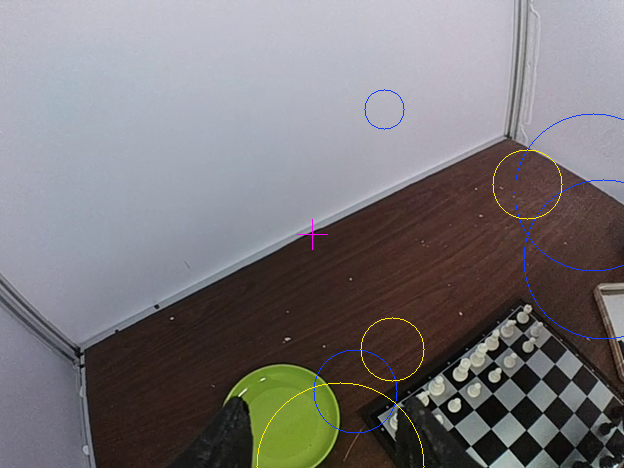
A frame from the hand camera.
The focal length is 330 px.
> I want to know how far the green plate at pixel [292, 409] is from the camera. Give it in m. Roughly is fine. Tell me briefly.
0.37 m from the camera.
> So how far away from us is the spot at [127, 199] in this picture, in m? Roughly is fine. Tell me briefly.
0.43 m, roughly.
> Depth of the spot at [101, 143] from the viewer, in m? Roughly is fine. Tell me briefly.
0.37 m.
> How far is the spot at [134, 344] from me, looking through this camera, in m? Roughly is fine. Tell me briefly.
0.48 m or so.
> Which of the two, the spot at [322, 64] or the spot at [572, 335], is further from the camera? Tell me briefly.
The more distant is the spot at [322, 64].
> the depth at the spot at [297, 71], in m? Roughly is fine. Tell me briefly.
The depth is 0.46 m.
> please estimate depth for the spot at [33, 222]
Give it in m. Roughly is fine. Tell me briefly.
It's 0.36 m away.
